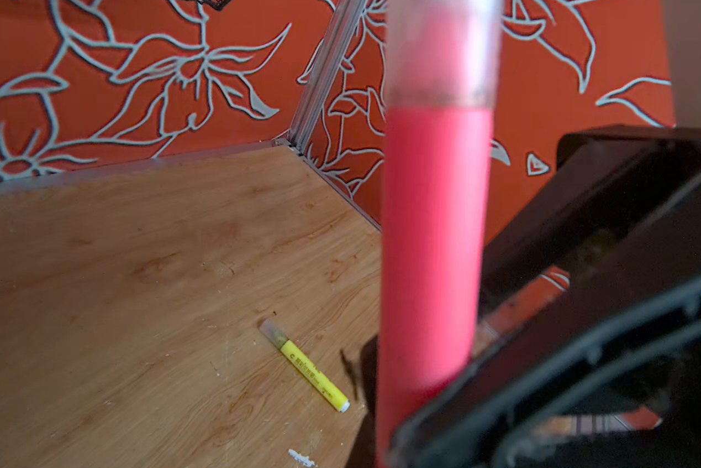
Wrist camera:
<question>Scanning the image from left to right, would you reach the yellow pen @ (270, 331) before or after the gripper?</question>
<answer>before</answer>
<question>Would a line sliding down from the top of the photo reach the pink pen @ (436, 1) before the yellow pen @ (270, 331)?</question>
<answer>yes</answer>
<question>Nudge the pink pen @ (436, 1) a little leftward in the picture: are the yellow pen @ (270, 331) and the pink pen @ (436, 1) then closer together or further apart?</question>
<answer>closer together</answer>
